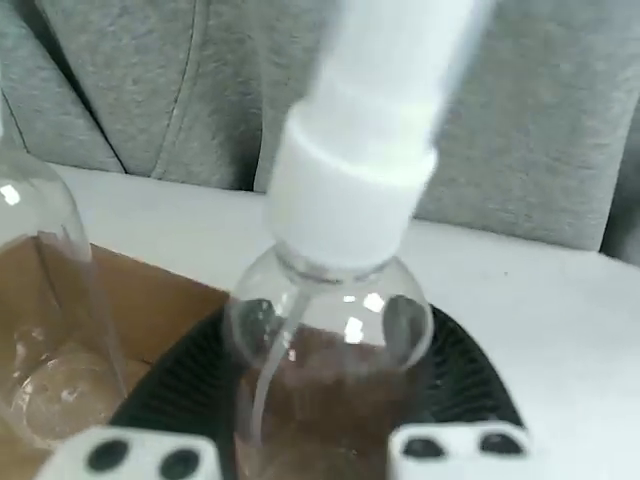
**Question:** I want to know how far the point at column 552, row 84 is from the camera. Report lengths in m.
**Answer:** about 0.21 meters

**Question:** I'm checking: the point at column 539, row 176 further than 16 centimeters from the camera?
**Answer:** yes

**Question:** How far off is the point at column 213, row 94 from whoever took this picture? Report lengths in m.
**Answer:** about 0.26 meters

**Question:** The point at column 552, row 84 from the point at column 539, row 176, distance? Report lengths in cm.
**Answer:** about 5 centimeters

